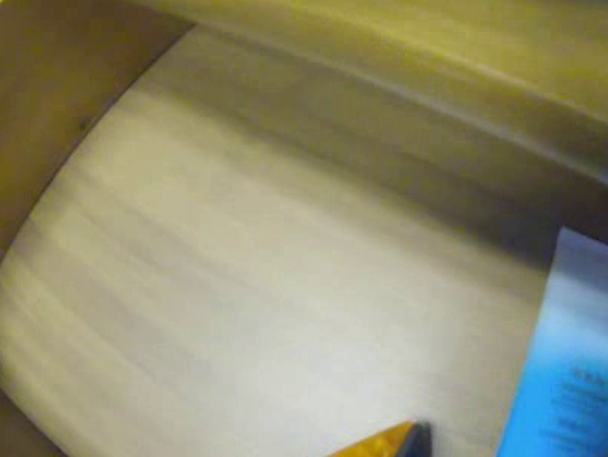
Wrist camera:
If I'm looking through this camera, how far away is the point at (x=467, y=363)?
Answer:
0.154 meters.
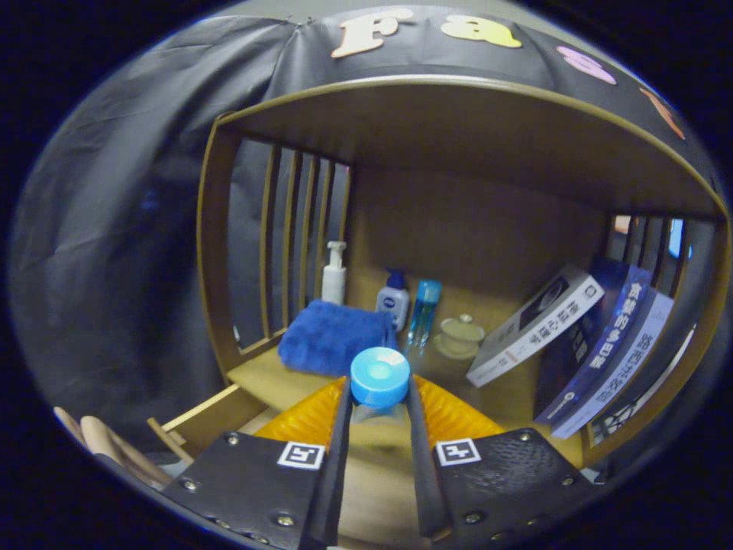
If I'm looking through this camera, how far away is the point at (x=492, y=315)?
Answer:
0.440 meters.
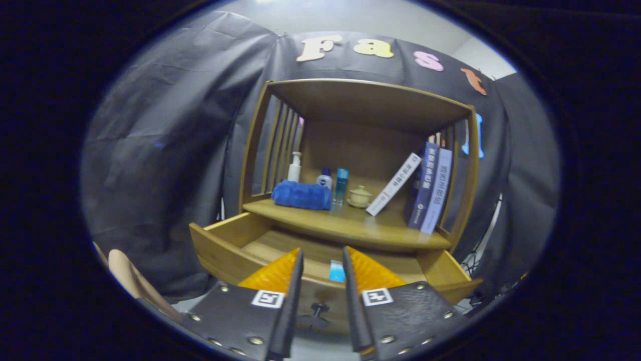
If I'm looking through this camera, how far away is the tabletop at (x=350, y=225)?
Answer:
0.376 meters.
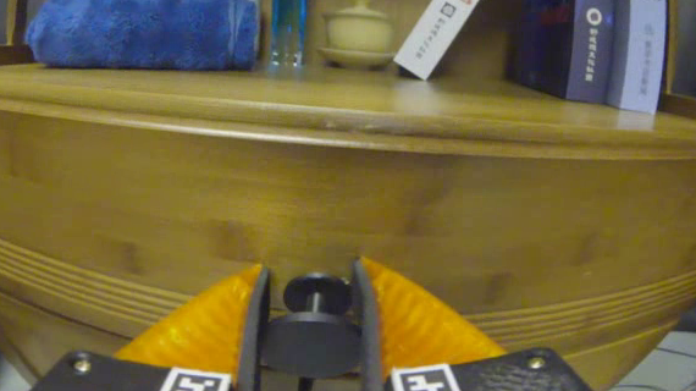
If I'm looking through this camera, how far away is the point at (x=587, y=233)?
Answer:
0.174 meters.
